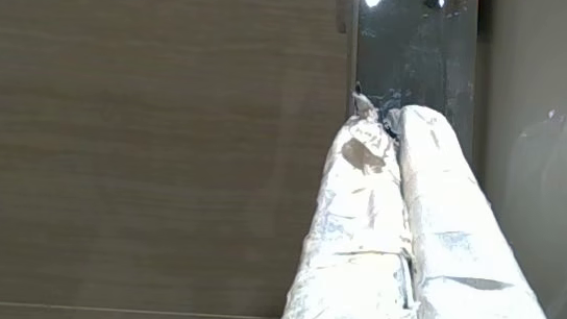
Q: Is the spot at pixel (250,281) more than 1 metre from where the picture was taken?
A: No.
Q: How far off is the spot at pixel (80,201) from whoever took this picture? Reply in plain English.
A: I'd estimate 0.464 metres.
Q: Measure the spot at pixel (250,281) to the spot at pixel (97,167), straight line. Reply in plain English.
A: Close to 0.157 metres.
